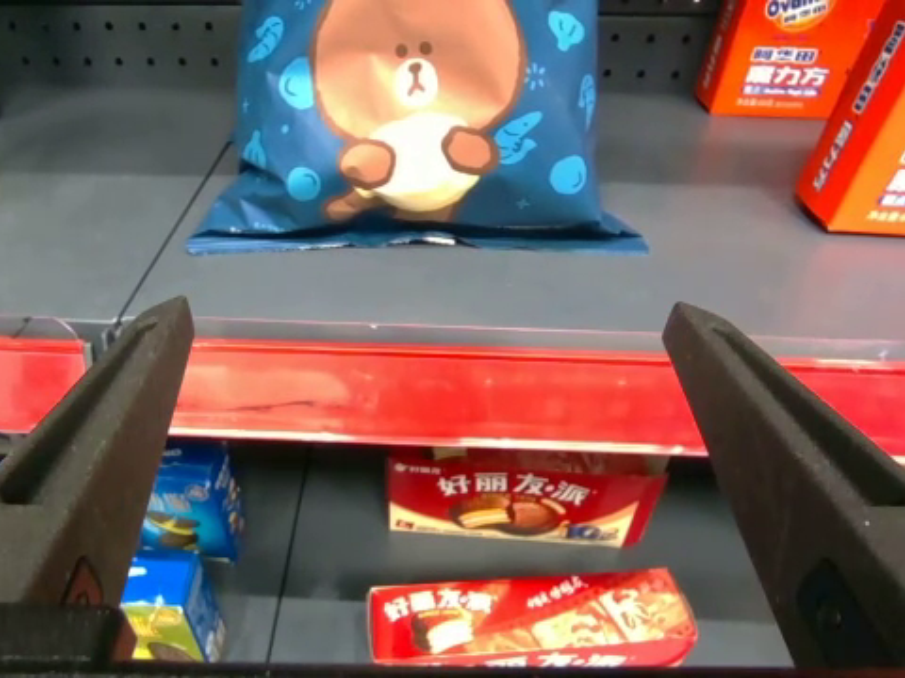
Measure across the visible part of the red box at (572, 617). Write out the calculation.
Physical size ≈ 25.0 cm
Edge pixels: (370, 617), (692, 617)
Apparent size = 692 - 370 = 322 px
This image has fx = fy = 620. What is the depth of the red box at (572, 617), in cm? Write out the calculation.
Depth = focal length · physical size / apparent size = 620 · 25.0 / 322 = 48.1 cm
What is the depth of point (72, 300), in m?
0.27
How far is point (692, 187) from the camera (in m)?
0.35
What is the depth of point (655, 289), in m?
0.27
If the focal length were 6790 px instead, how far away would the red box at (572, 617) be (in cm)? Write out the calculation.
Depth = focal length · physical size / apparent size = 6790 · 25.0 / 322 = 527.2 cm
